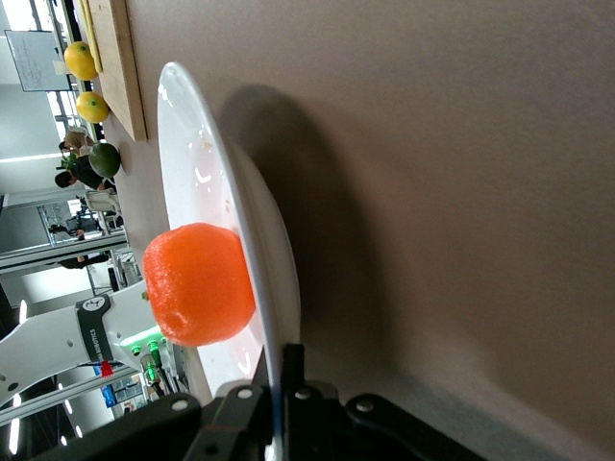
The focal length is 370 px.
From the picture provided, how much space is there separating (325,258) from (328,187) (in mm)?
34

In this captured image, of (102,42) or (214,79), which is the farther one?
(102,42)

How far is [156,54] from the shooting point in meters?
0.346

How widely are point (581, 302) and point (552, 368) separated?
0.019m

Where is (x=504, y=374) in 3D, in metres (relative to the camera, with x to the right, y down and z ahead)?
(0.051, 0.037, 0.097)

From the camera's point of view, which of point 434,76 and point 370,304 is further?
point 370,304

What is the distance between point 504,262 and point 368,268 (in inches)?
2.22

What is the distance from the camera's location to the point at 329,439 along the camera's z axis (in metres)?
0.090

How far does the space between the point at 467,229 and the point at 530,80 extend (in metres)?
0.037

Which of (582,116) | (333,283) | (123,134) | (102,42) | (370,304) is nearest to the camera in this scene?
(582,116)

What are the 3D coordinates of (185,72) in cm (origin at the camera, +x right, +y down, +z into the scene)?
(-5.3, -6.8, 15.7)

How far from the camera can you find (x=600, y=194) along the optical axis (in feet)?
0.229

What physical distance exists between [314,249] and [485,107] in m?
0.103

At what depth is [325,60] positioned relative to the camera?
132 millimetres

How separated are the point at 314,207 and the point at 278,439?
3.57 inches

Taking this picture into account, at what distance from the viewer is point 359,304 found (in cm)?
15.1

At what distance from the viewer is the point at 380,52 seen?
10.9 cm

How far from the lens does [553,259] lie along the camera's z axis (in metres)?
0.080

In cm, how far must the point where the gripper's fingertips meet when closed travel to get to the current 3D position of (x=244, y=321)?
4.0

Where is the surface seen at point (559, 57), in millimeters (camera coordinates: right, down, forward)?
(48, -33, 70)

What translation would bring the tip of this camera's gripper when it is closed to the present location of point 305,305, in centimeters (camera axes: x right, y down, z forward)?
(0.8, -2.1, 3.3)

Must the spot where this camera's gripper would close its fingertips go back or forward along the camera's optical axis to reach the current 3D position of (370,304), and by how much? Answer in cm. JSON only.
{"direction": "back", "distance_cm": 1.9}

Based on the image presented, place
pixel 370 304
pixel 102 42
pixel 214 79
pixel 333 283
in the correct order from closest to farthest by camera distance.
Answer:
pixel 370 304 < pixel 333 283 < pixel 214 79 < pixel 102 42

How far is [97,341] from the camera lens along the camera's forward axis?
25.30 inches

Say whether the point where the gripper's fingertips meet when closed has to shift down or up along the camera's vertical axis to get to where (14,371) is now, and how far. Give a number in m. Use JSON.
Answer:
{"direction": "down", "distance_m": 0.156}

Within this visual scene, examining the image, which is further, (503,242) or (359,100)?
(359,100)

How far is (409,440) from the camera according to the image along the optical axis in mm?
95
